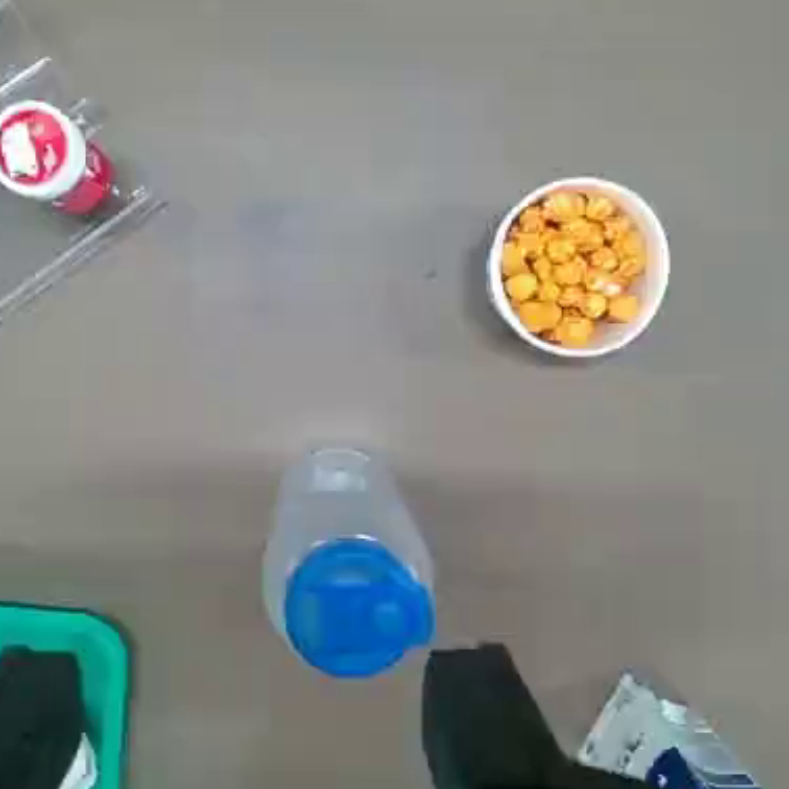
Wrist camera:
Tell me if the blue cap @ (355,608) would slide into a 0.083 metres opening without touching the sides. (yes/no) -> yes
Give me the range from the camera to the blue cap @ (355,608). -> Relative to the camera, the blue cap @ (355,608) sits at a depth of 36.5 centimetres.
